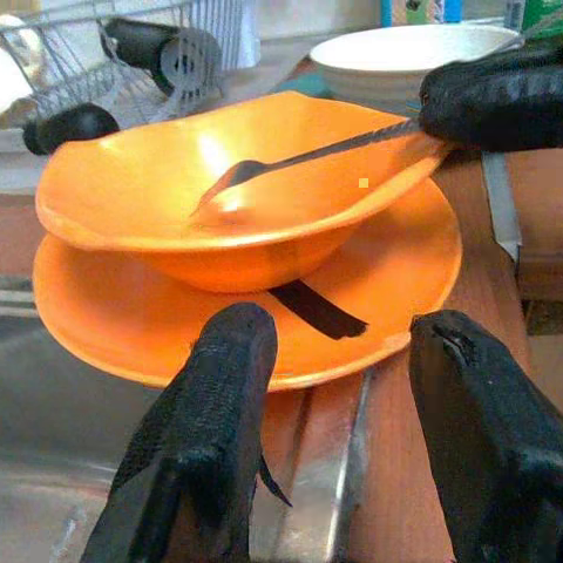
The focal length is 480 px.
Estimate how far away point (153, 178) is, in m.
0.268
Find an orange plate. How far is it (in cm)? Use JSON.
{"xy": [124, 317], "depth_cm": 21.0}
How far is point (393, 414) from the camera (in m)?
0.179
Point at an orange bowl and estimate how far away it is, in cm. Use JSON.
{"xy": [122, 190], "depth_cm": 25.1}
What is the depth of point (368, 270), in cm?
23.1
